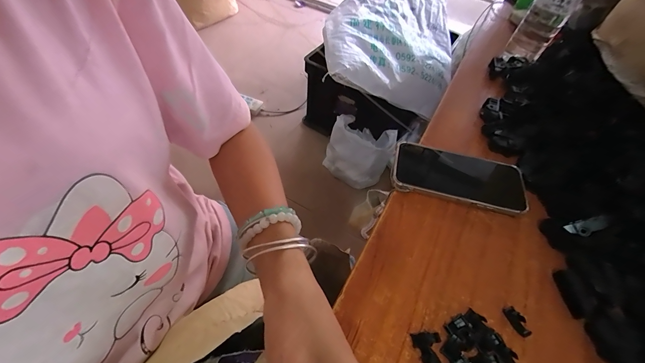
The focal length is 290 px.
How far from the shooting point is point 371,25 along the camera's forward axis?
826 millimetres

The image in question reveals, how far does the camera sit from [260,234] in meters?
0.233

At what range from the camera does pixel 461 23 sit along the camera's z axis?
2.019 m

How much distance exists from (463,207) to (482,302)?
0.111 metres

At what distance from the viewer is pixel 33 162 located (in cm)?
12.1

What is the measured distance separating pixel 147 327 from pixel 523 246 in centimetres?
40.2

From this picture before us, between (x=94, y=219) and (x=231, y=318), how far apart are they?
0.178m

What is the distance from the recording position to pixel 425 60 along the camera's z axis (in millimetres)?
837

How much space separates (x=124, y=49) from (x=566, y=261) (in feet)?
1.520

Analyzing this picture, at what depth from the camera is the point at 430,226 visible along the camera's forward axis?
0.338m

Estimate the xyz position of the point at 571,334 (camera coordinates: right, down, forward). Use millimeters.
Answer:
(242, 149, 287)

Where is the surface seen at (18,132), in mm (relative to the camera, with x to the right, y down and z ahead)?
(-128, -21, 118)

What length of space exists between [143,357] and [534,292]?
1.274 feet

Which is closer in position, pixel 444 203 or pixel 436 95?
pixel 444 203

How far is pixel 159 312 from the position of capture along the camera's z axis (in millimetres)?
261

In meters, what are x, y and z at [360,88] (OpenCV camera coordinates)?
(0.098, -0.241, 0.750)

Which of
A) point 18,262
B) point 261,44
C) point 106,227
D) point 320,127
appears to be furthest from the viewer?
point 261,44

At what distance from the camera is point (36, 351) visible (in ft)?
0.528

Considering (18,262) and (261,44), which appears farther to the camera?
(261,44)

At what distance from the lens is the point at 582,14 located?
649 mm

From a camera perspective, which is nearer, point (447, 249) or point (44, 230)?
point (44, 230)

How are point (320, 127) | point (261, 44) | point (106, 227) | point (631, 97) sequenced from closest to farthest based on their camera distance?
point (106, 227) → point (631, 97) → point (320, 127) → point (261, 44)

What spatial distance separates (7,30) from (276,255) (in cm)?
18.0
